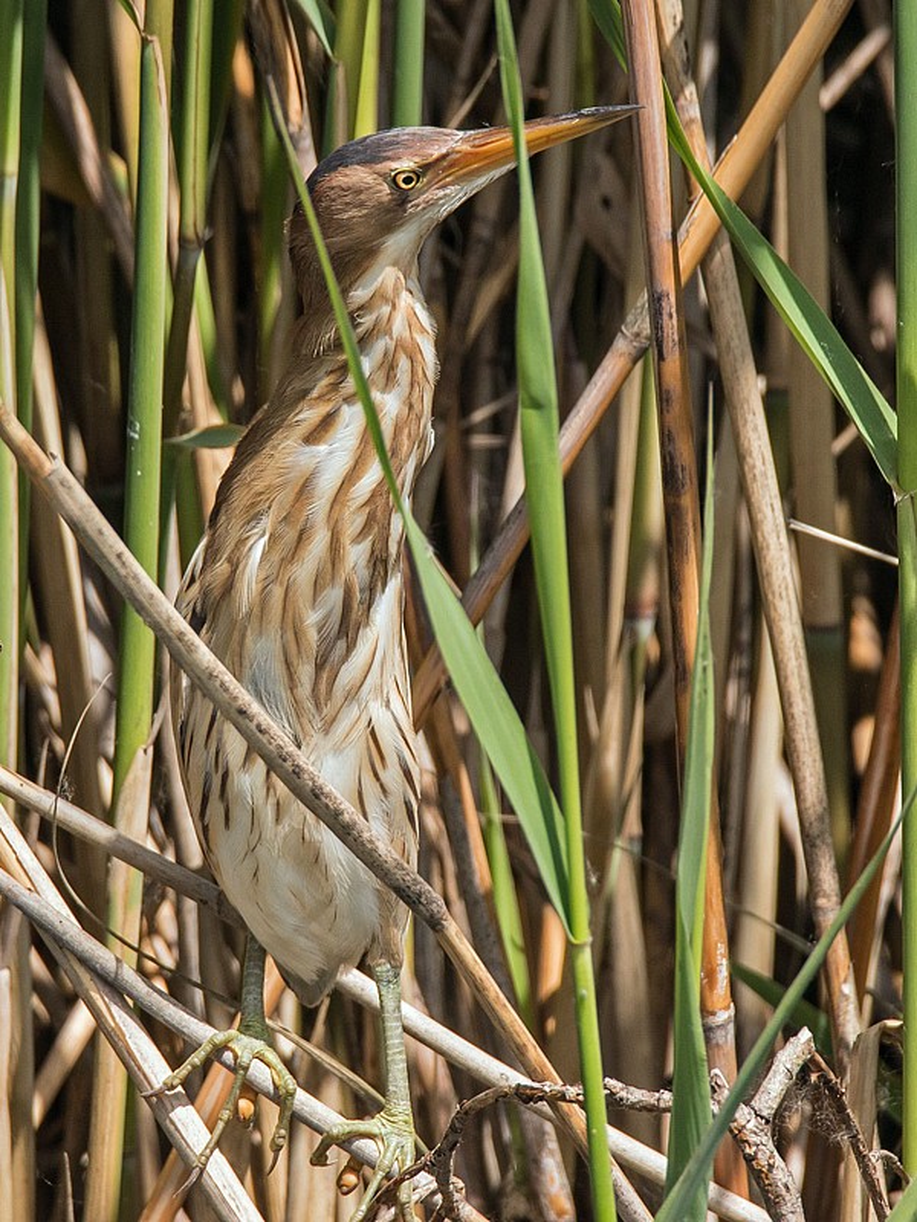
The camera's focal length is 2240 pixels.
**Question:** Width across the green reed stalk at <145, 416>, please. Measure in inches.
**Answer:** 0.4 in

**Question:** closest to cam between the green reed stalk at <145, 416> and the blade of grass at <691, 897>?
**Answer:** the blade of grass

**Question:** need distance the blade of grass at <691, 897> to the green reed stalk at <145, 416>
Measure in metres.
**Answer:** 0.259 m

